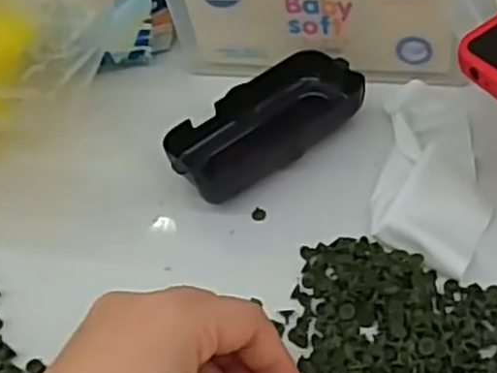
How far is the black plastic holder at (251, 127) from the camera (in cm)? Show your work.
Edges: (177, 173), (348, 64)
Actual span ~ 11.1 cm
Apparent span = sqrt((348 - 177)**2 + (173 - 64)**2) = 203 px
Focal length ~ 730 px
Depth = focal length * actual span / apparent span = 730 * 11.1 / 203 = 39.9 cm
